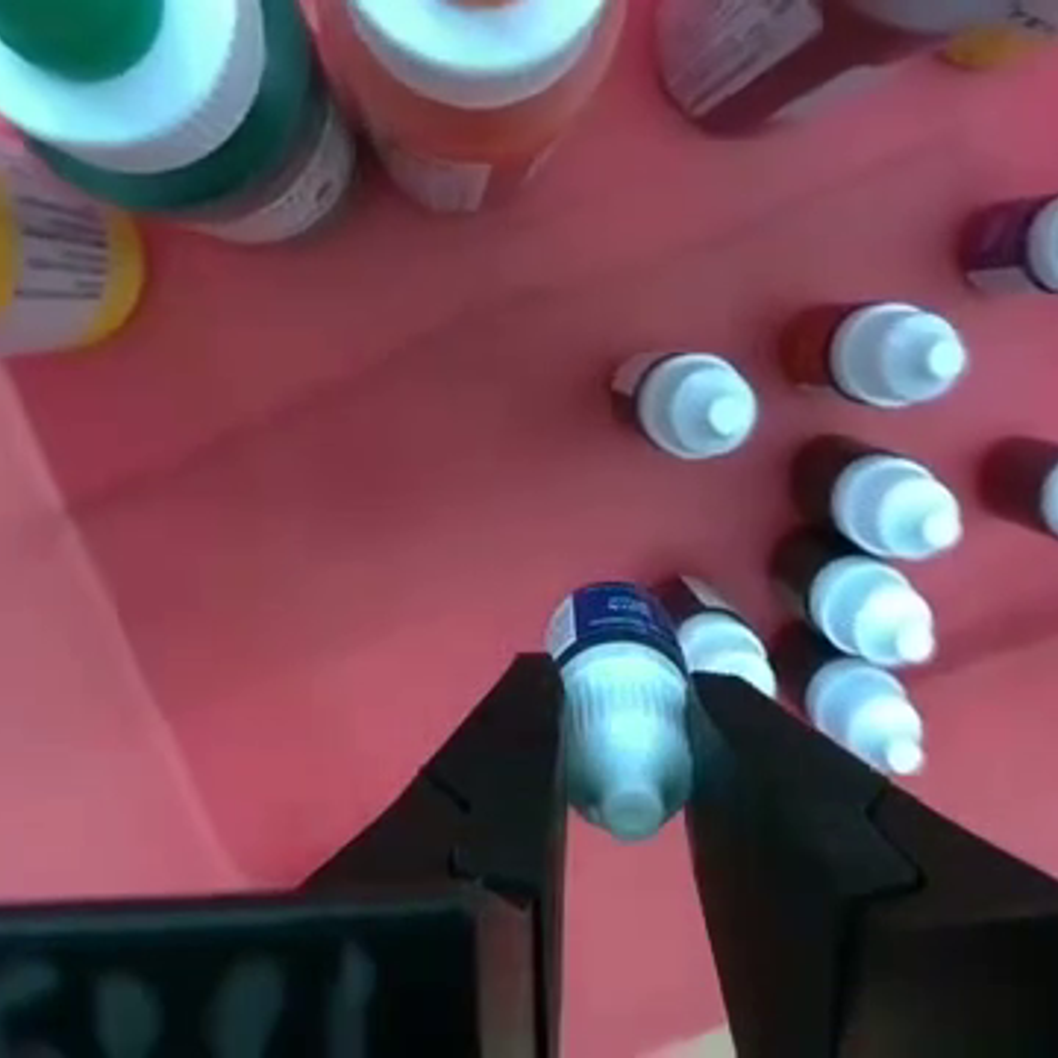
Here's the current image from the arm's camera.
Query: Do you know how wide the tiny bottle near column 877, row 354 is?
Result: ~0.6 inches
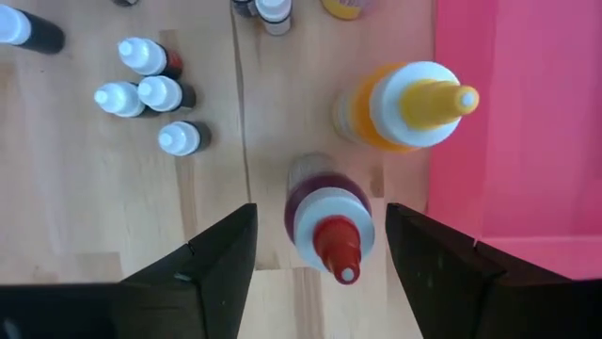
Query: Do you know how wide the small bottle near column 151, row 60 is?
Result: ~0.7 inches
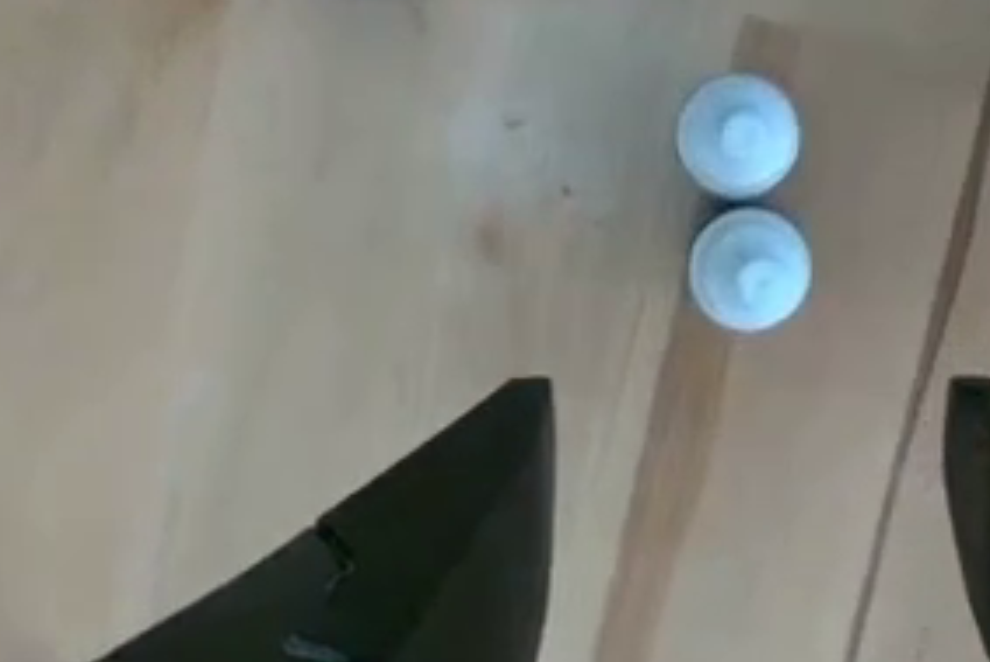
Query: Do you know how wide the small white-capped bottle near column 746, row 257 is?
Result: ~0.7 inches
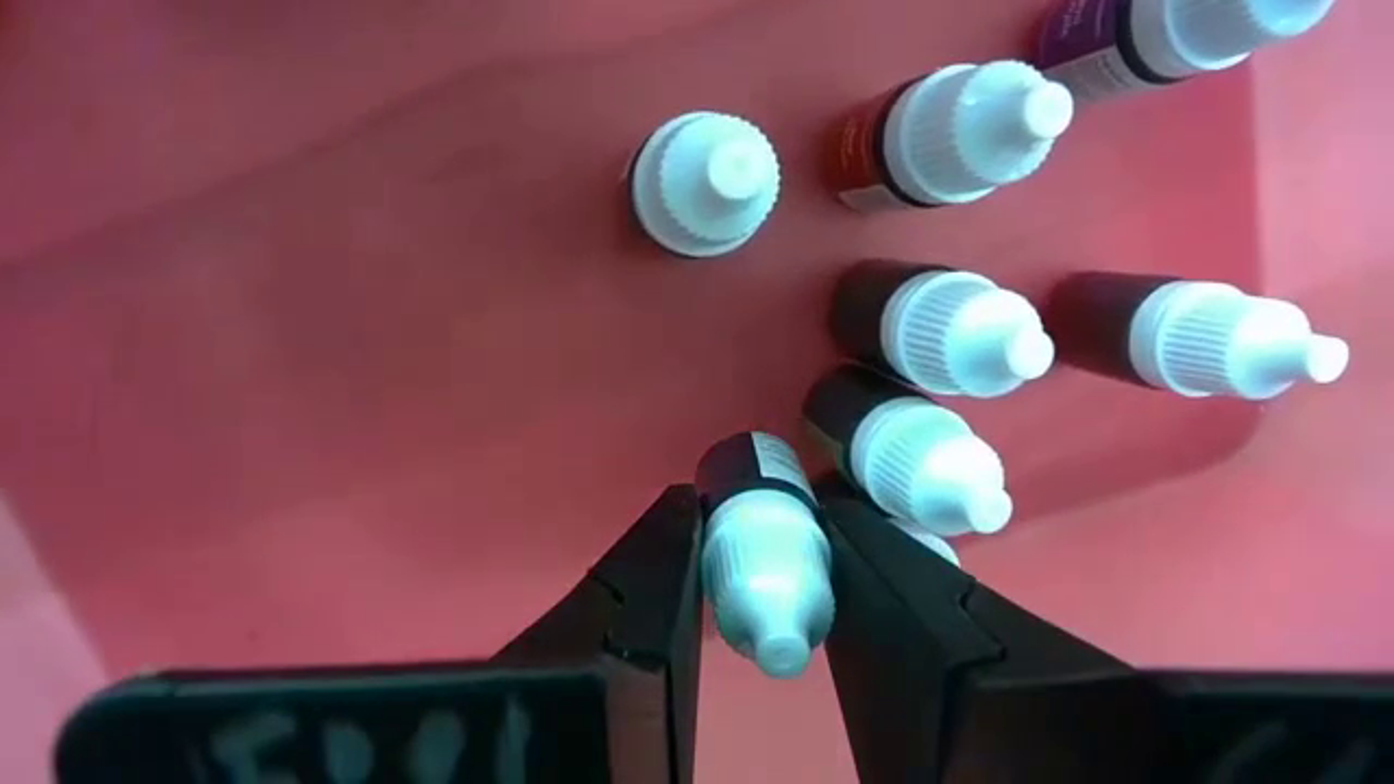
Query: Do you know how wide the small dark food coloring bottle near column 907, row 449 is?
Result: ~0.7 inches
